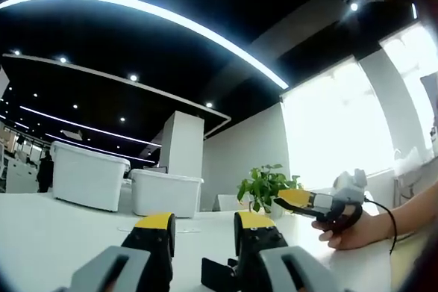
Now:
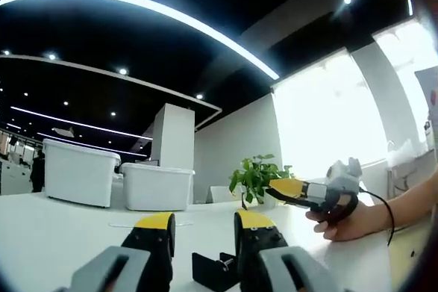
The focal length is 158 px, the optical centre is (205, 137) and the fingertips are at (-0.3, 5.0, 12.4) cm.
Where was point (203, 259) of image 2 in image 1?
[212, 264]
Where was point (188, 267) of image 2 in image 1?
[197, 272]
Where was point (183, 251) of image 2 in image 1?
[191, 256]
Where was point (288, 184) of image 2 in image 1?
[295, 194]
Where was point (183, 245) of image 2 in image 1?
[189, 250]
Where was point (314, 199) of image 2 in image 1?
[320, 209]
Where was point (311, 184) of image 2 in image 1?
[318, 194]
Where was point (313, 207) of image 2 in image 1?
[318, 217]
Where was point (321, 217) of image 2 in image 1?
[326, 227]
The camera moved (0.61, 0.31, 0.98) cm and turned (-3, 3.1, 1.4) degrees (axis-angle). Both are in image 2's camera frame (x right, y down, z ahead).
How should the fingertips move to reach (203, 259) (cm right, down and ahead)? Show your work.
Same point in image 1: (212, 264)
Lens distortion: too large to triangulate
Estimated depth ~ 14.3 cm
Right of the camera ~ -0.3 cm
Down from the camera ~ 14.2 cm
Offset = (right, down, depth) - fingertips = (-0.3, 14.2, 14.3) - (-0.3, 5.0, 12.4) = (0.0, 9.2, 1.9) cm
If I closed now, would that point be between the fingertips? no
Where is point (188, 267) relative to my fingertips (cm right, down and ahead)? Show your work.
Same point in image 1: (197, 272)
Lens distortion: too large to triangulate
Estimated depth ~ 19.0 cm
Right of the camera ~ -2.8 cm
Down from the camera ~ 21.2 cm
Offset = (right, down, depth) - fingertips = (-2.8, 21.2, 19.0) - (-0.3, 5.0, 12.4) = (-2.5, 16.2, 6.6) cm
If I closed now, would that point be between the fingertips? no
